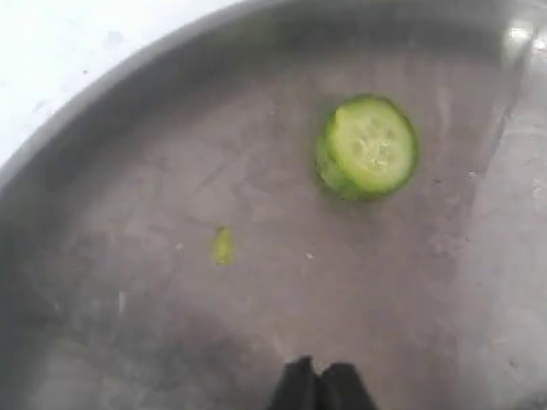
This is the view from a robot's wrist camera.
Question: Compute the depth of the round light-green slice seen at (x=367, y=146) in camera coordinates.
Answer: 17 cm

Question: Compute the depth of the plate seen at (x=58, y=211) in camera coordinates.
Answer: 16 cm

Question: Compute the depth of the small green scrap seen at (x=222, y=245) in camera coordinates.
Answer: 17 cm

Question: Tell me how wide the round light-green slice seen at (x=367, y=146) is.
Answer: 3 cm

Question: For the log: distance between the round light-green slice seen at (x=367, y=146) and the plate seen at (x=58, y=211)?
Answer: 8 cm

